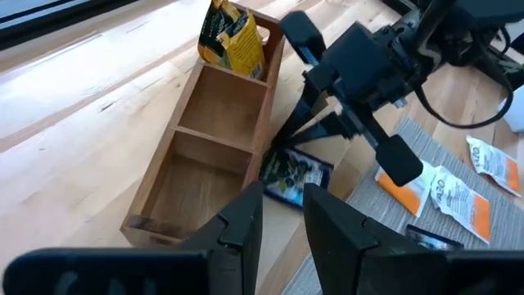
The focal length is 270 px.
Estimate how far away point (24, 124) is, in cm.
22.2
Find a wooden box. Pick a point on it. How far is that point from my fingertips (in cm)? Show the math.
Where the fingertips would meet: pixel (288, 196), depth ~ 11.0 cm
Wooden box: pixel (205, 165), depth ~ 24.4 cm
Ahead = object depth - fingertip depth = 24.4 - 11.0 = 13.4 cm
Right of the fingertips ~ -6.4 cm
Down from the fingertips ~ -0.5 cm
Distance = sqrt(ahead**2 + right**2 + down**2) = sqrt(13.4**2 + (-6.4)**2 + (-0.5)**2) = 14.9 cm
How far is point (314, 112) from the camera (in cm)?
28.2
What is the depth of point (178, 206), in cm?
22.2
